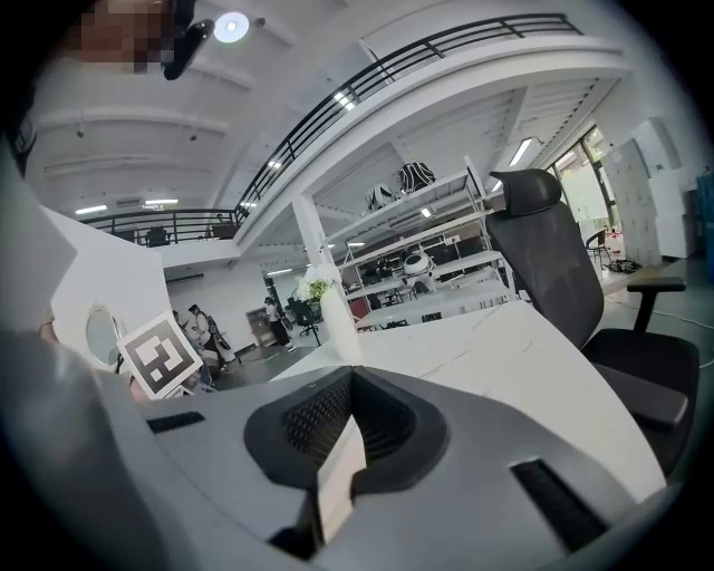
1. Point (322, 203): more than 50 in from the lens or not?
Yes.
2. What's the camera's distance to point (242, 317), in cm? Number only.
423.6
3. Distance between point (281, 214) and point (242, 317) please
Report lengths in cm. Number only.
340.1
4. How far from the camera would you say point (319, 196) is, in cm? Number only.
281.4
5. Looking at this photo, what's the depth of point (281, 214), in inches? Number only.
99.1
